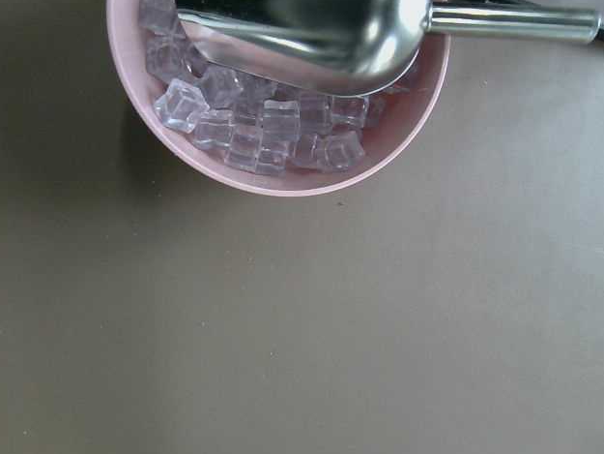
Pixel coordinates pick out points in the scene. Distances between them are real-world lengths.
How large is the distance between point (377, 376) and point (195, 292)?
16.6 centimetres

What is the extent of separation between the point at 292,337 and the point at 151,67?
0.735ft

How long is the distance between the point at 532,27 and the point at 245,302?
0.878 ft

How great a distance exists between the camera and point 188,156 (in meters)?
0.254

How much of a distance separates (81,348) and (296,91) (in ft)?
0.807

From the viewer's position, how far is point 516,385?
39.9 centimetres

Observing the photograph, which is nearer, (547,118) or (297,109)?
(297,109)

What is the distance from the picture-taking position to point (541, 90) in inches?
15.39

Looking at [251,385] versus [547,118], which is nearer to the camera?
[251,385]

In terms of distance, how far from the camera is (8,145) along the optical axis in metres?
0.322

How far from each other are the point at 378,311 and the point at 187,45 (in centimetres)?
24.7

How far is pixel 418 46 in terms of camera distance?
266 millimetres

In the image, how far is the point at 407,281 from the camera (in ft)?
1.238

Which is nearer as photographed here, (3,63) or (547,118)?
(3,63)

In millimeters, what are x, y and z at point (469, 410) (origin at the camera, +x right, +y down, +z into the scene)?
(147, 161, 392)

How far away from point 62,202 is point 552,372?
0.437 m

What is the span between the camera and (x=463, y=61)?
0.378m

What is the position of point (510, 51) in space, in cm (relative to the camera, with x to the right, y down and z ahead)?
(18.0, -15.1, 38.4)

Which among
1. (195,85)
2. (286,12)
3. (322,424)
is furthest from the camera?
(322,424)

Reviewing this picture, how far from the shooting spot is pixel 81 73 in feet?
1.075

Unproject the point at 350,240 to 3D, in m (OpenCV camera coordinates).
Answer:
(0.040, 0.011, 0.367)

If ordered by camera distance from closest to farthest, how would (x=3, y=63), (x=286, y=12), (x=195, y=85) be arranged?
(x=286, y=12), (x=195, y=85), (x=3, y=63)

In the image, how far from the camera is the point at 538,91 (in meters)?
0.390
